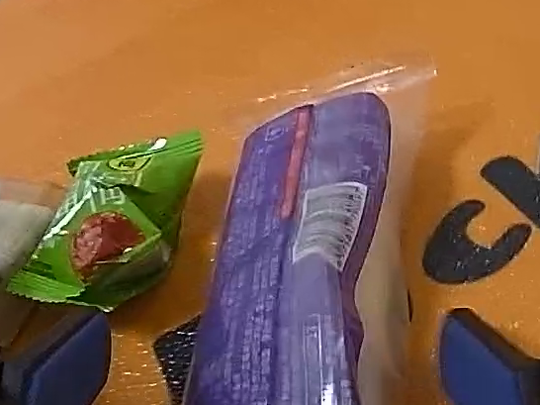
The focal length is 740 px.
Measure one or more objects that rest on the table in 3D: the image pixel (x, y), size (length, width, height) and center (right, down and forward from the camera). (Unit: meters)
1. green candy wrapper: [113, 236], [0.064, 0.028, 0.032], [-0.040, 0.009, 0.203] m

